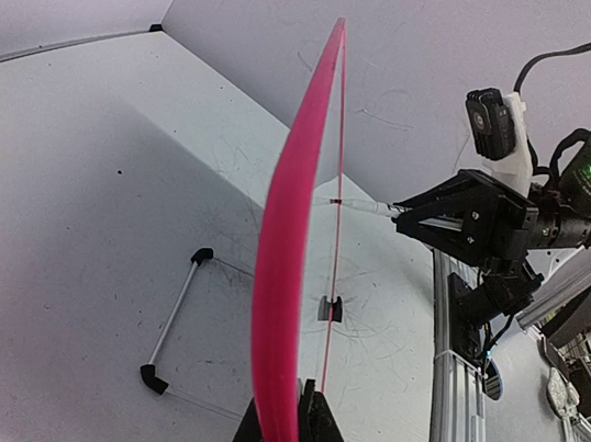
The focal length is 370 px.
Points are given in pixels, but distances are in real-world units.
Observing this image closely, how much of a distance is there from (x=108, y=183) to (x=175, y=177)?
0.088m

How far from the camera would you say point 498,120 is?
247mm

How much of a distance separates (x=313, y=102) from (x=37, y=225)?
30.1 centimetres

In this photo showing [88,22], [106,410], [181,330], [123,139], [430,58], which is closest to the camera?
[106,410]

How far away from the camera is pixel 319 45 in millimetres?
630

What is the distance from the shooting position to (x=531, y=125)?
0.578 m

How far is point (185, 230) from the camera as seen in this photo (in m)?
0.378

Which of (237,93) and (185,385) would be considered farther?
(237,93)

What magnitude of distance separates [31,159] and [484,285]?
654 mm

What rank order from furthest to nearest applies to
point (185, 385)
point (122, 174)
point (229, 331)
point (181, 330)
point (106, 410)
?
point (122, 174)
point (229, 331)
point (181, 330)
point (185, 385)
point (106, 410)

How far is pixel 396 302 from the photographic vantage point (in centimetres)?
52.6

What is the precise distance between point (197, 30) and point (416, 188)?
1.779 feet

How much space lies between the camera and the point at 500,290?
52.7 cm

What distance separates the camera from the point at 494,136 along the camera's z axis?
25.5 cm

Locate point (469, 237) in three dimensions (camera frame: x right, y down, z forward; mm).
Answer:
(142, 14, 283)

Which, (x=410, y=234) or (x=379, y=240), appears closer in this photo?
(x=410, y=234)

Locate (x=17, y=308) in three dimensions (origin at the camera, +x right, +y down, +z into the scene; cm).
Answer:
(-20.8, 6.7, 22.1)

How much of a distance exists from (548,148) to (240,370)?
0.648m

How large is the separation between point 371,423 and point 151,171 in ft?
1.210

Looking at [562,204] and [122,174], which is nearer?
[562,204]

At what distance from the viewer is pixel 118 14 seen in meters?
0.539

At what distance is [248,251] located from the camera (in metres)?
0.415

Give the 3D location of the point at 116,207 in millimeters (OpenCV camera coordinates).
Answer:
(-176, -13, 340)
